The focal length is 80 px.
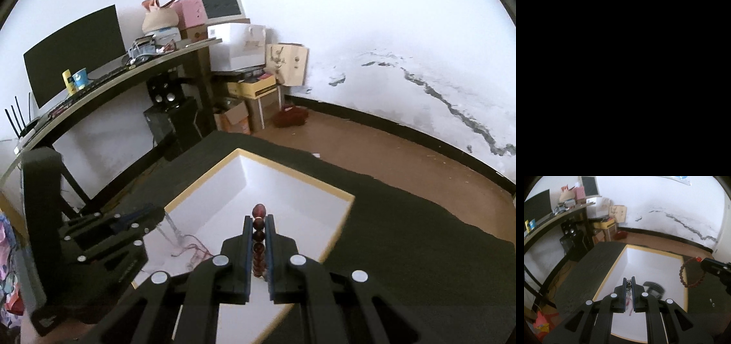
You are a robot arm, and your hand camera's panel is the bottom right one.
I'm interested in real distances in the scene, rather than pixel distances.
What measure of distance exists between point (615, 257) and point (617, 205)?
55.18 inches

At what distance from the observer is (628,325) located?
198 mm

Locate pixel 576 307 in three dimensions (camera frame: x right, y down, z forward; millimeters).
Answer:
(-211, 196, 233)

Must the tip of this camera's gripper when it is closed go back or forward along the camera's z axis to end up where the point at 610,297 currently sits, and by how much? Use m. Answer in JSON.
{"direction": "back", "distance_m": 0.055}

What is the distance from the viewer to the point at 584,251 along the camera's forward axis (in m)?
0.990

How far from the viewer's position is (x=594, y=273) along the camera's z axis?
364 millimetres

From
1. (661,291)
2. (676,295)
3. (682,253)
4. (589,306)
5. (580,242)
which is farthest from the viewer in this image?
(682,253)

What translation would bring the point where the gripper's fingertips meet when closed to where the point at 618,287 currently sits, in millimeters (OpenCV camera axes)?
(-12, 1, -35)

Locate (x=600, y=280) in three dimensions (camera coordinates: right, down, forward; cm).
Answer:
(-12.2, 9.4, 33.6)

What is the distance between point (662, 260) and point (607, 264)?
26.8 cm

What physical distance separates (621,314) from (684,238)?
1749 mm

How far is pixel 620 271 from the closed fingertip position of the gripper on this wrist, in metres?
0.206

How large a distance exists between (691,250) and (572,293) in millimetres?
1848

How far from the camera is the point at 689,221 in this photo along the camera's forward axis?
105.8 cm

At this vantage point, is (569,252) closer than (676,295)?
No

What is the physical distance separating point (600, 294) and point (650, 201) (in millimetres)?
1546

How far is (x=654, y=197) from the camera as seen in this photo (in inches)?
40.56

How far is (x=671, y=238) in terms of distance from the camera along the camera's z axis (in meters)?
1.431

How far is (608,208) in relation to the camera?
4.052 ft

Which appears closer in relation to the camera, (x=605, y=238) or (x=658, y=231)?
(x=605, y=238)

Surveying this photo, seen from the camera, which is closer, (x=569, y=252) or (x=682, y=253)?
(x=569, y=252)

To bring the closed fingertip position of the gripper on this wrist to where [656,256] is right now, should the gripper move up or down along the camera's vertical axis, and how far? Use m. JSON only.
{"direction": "up", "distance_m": 0.050}

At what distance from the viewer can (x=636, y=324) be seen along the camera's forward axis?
200 millimetres

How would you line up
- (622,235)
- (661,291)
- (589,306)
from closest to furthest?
(589,306)
(661,291)
(622,235)

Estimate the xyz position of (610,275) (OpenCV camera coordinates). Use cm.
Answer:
(-5.7, 5.2, 25.2)

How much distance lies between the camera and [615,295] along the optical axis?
78 mm

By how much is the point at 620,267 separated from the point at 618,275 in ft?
0.104
